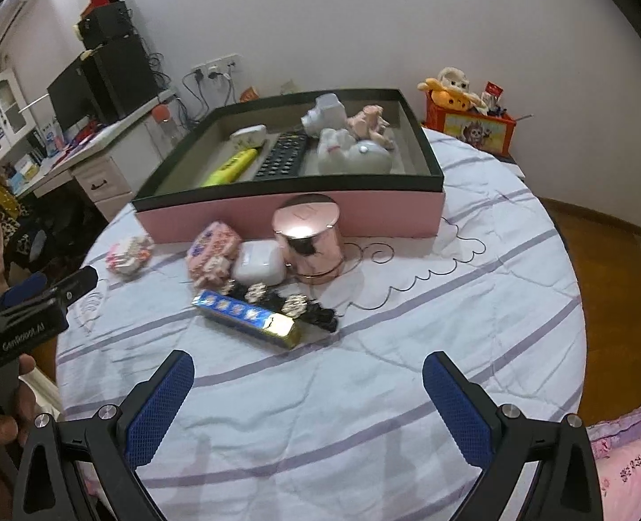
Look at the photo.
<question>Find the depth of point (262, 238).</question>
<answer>Its depth is about 0.240 meters.</answer>
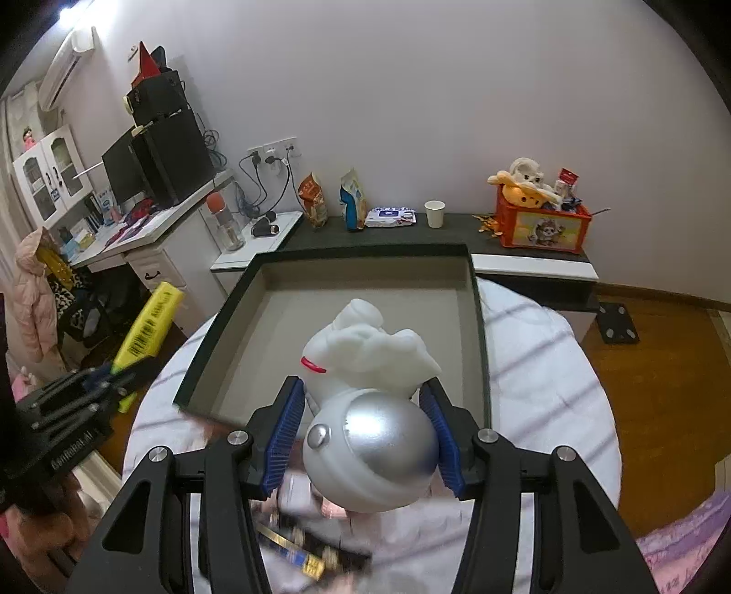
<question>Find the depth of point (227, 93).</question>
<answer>Its depth is about 0.816 meters.</answer>
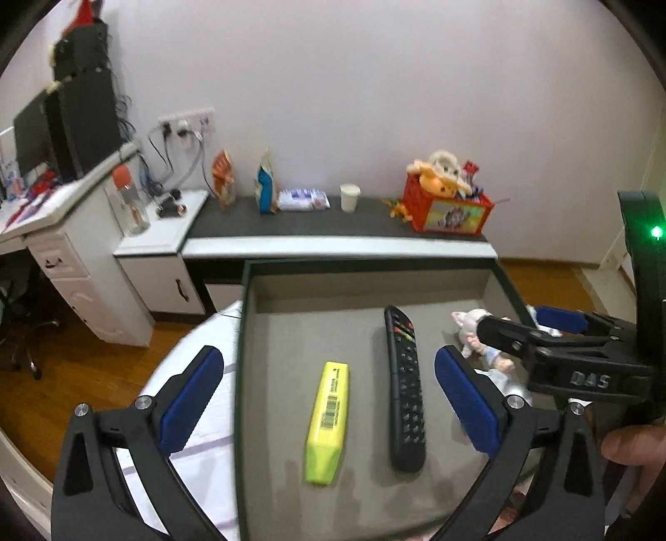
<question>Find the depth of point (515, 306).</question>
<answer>Its depth is about 0.226 meters.</answer>
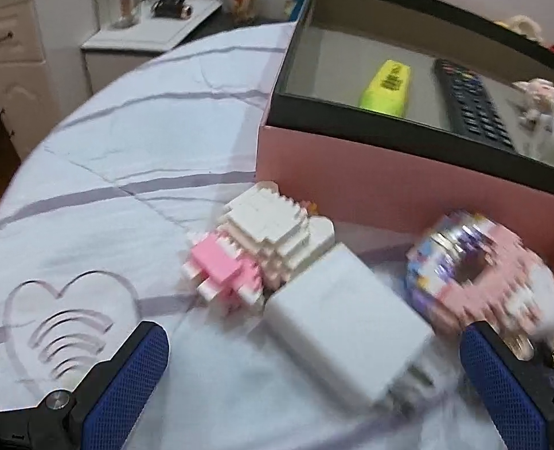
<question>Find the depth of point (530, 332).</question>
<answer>Its depth is about 0.118 meters.</answer>
